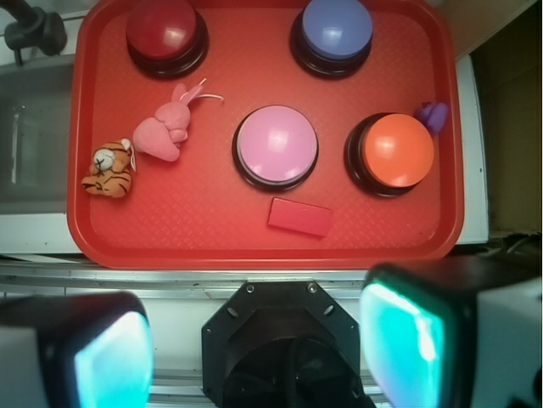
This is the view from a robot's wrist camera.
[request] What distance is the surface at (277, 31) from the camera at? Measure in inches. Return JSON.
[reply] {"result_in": 11.6}
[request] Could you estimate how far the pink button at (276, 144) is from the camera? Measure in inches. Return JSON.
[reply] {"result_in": 10.3}
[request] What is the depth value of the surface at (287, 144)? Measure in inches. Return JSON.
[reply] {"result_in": 10.3}
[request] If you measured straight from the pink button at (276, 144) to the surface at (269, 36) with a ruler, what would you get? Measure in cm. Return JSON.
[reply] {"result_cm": 12.9}
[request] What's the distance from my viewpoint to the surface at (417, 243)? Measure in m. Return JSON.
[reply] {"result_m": 0.290}
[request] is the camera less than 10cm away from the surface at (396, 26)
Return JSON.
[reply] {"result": false}
